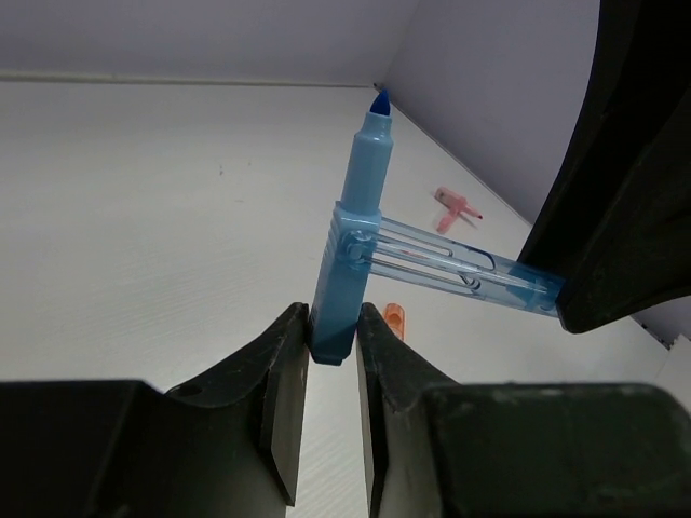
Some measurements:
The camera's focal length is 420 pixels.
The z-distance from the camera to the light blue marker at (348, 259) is 114 millimetres.
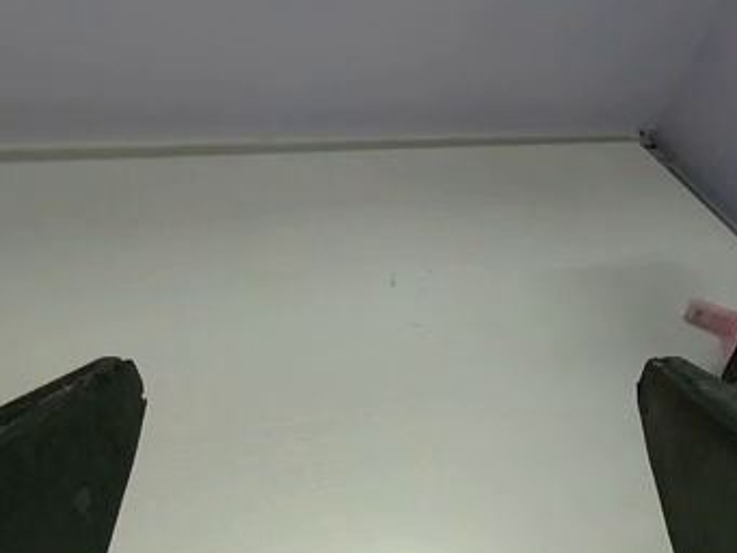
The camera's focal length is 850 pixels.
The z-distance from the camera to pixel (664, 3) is 958 millimetres.
